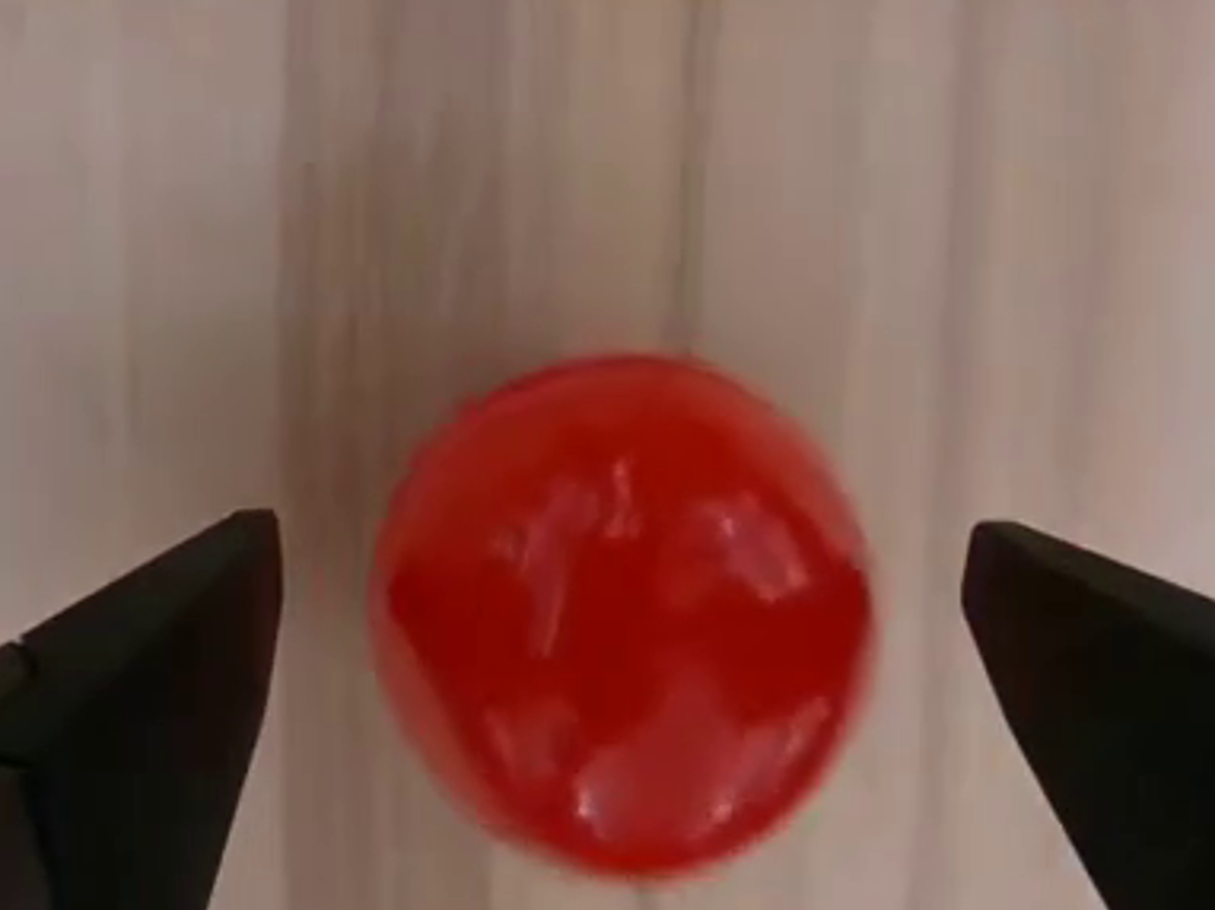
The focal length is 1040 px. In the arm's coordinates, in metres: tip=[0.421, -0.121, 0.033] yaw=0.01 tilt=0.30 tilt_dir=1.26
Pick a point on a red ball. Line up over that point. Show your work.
Red ball: at (624, 612)
Where the gripper would land: (622, 565)
Offset right in the picture ≈ -0.001 m
Offset up in the picture ≈ -0.002 m
Picture right, in the arm's axes = (cos(yaw), sin(yaw)) = (cos(0.01), sin(0.01)) = (1.000, 0.010)
Picture up, in the arm's axes = (-sin(yaw), cos(yaw)) = (-0.010, 1.000)
Move = offset right * picture right + offset up * picture up = -0.001 * (1.000, 0.010) + (-0.002) * (-0.010, 1.000) = (-0.001, -0.002) m
Target = tip + move = (0.421, -0.121) + (-0.001, -0.002) = (0.420, -0.123) m
Distance to move = sqrt((-0.001)^2 + (-0.002)^2) = 0.002 m
Lined up before the move (within 0.02 m)? 0.002 < 0.02, so yes
